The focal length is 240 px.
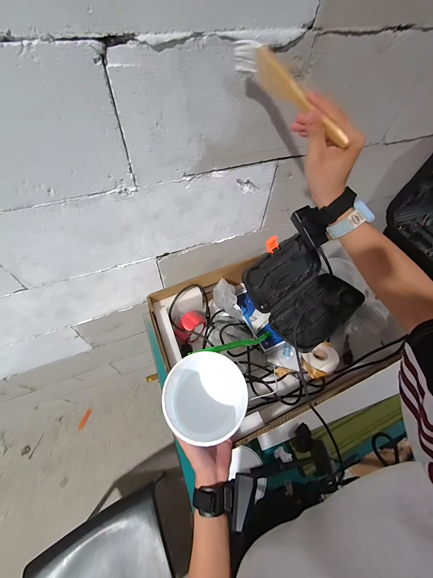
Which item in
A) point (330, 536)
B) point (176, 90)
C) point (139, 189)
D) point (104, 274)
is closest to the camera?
point (330, 536)

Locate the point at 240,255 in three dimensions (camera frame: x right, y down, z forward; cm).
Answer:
(7.7, -10.9, 78.8)

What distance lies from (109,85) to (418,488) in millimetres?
553

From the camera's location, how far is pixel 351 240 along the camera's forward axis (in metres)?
0.358

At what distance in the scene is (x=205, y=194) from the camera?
0.522 meters

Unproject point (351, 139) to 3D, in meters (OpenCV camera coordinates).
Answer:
(0.165, -0.183, 0.298)

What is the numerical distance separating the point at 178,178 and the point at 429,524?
0.538 meters

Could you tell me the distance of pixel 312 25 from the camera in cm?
36.4

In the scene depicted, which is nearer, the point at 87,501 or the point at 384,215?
the point at 384,215

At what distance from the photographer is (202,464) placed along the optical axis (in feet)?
1.271

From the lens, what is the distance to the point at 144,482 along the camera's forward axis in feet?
3.601

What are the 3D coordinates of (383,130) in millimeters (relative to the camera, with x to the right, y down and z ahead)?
(401, -380, 584)

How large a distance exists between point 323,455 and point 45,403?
3.574 feet

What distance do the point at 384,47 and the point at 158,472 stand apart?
156.1 cm

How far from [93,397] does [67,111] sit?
119.0 cm

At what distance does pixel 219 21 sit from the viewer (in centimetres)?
31.9

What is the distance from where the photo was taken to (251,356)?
655 mm

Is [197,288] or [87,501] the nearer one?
[197,288]

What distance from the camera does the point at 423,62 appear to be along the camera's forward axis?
1.583ft

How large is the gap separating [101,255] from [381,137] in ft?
2.381

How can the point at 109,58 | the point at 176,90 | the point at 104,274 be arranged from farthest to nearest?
the point at 104,274
the point at 176,90
the point at 109,58

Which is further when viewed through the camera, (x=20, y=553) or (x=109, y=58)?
(x=20, y=553)

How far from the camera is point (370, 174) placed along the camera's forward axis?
2.446 feet
